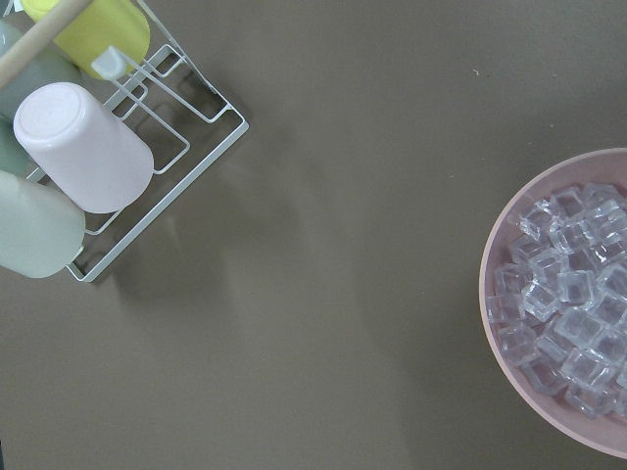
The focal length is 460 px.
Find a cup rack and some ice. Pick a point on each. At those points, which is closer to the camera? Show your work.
Cup rack: pixel (144, 90), depth ≈ 48.6 cm
Ice: pixel (516, 338), depth ≈ 34.0 cm
Comparison: 34.0 < 48.6
Answer: ice
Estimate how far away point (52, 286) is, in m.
0.463
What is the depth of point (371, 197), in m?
0.426
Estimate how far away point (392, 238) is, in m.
0.416
